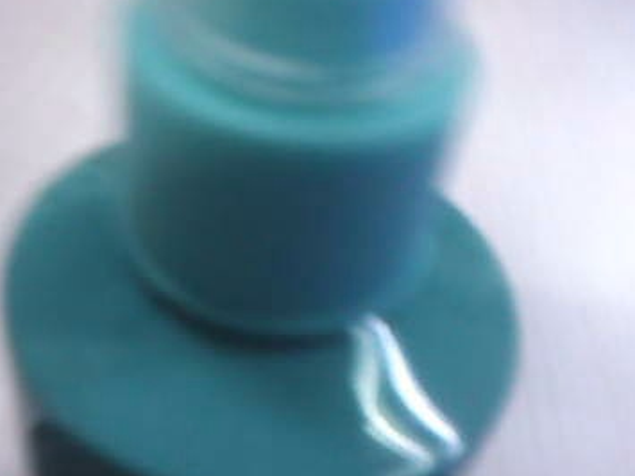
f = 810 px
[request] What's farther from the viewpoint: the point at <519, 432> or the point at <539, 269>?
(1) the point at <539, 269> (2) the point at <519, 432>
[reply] 1
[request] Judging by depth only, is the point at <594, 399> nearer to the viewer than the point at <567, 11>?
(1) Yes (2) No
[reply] 1
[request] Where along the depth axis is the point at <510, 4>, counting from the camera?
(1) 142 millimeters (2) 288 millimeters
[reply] 2
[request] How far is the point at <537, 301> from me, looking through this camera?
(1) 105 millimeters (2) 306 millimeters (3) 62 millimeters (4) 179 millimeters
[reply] 4
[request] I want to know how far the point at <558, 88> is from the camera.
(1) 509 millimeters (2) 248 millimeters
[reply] 2
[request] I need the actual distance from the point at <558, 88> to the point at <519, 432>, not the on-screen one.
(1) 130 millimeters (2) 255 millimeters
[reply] 1
